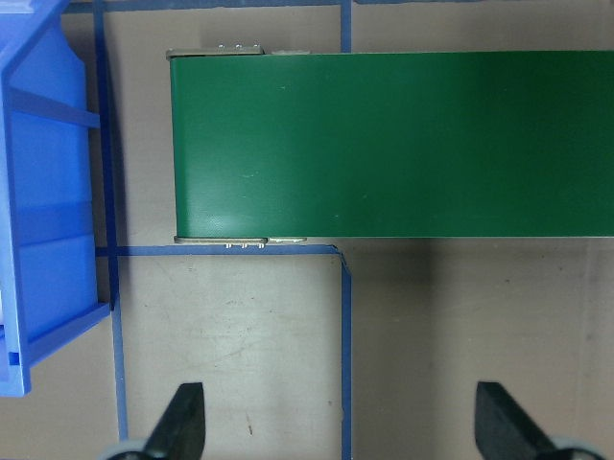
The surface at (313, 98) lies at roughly 36.5 centimetres from the camera.
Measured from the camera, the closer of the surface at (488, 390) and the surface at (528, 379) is the surface at (488, 390).
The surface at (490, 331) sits 45.2 centimetres from the camera.
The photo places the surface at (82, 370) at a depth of 47.3 centimetres.
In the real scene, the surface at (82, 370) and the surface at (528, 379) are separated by 46.7 centimetres, point to point.
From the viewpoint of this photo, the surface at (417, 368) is 45.9 centimetres away.
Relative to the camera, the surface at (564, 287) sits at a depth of 44.4 centimetres.
